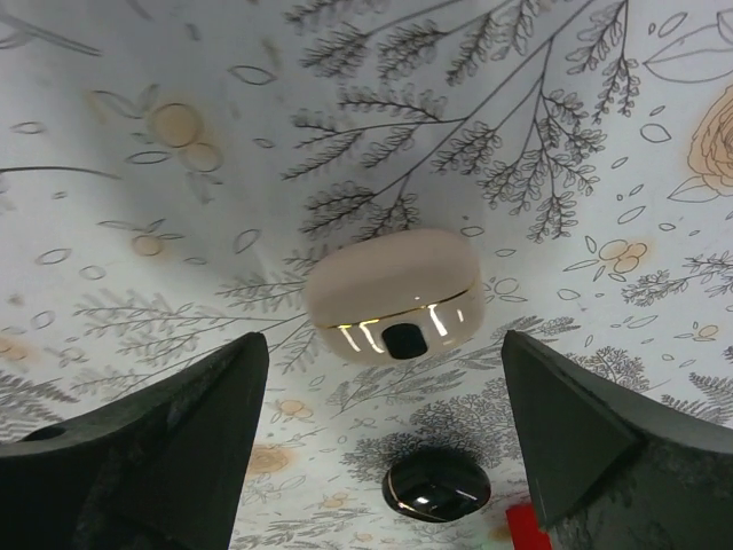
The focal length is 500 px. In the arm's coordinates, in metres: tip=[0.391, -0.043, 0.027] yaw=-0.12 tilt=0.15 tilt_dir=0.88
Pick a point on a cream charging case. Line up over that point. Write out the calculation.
Cream charging case: pixel (394, 289)
Spot straight below the gripper: (384, 341)
Gap right in the image: about 0.004 m
Gap up in the image: about 0.020 m
Image right, in the arm's axes = (cos(yaw), sin(yaw)) = (cos(-0.12), sin(-0.12)) = (0.993, -0.120)
Image up, in the arm's axes = (-sin(yaw), cos(yaw)) = (0.120, 0.993)
Move = gap right * image right + gap up * image up = 0.004 * (0.993, -0.120) + 0.020 * (0.120, 0.993) = (0.006, 0.019) m
Target = tip + move = (0.391, -0.043) + (0.006, 0.019) = (0.397, -0.024) m
Distance to move = sqrt(0.006^2 + 0.019^2) = 0.01992 m
Lined up to begin with (within 0.02 m)? 0.01992 < 0.02, so yes
